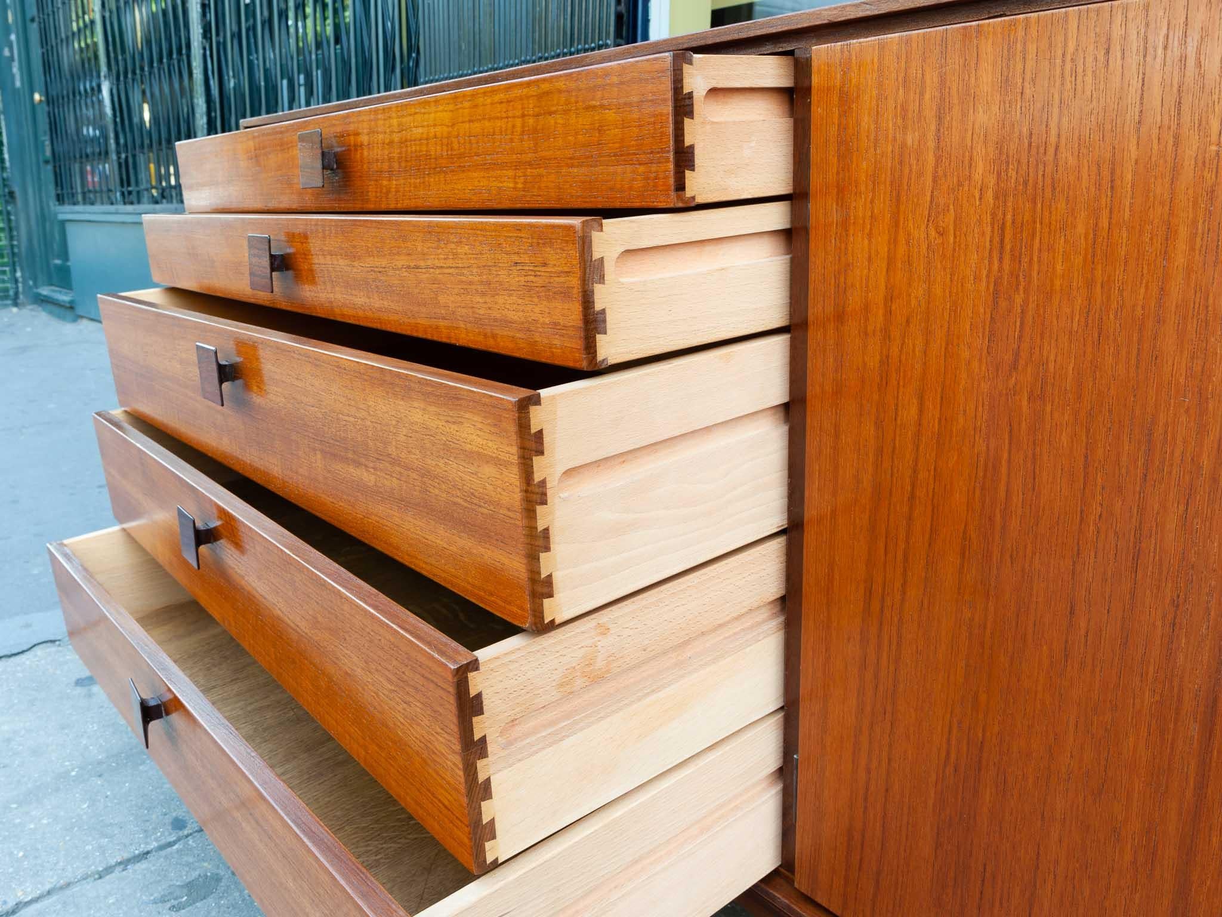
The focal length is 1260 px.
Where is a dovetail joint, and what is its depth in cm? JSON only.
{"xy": [481, 768], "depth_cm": 79.8}
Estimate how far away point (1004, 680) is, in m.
0.82
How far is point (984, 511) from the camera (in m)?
0.82
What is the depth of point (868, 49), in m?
0.82
